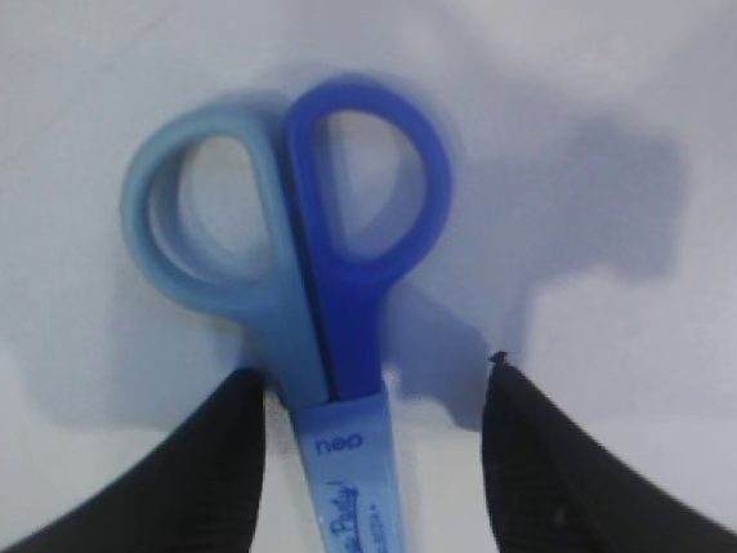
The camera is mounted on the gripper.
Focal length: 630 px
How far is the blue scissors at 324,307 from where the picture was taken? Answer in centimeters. Roughly 10.9 centimeters
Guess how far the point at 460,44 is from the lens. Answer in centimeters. Roughly 10.1 centimeters
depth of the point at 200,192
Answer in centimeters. Roughly 10.5 centimeters
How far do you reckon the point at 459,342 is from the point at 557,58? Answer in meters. Roughly 0.054 meters
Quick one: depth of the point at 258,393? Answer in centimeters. Roughly 11.2 centimeters
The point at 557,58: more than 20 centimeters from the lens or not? No
